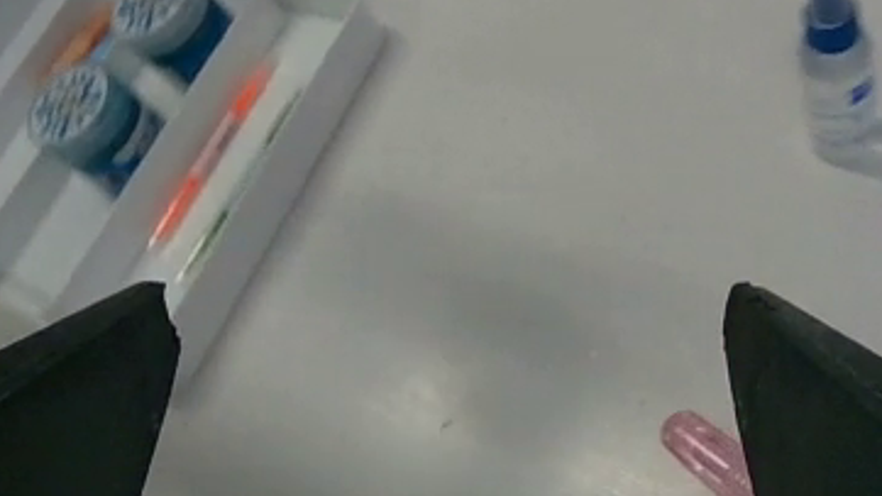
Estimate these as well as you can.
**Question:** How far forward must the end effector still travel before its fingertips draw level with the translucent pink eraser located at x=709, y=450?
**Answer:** Roughly 103 millimetres.

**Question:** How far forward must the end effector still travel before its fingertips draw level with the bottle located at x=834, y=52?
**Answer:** Roughly 222 millimetres.

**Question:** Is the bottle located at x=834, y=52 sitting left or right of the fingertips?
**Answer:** Right.

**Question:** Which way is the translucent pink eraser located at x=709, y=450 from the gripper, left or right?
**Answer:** Right.

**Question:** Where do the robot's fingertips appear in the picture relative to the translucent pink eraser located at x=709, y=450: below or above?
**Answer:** Above.

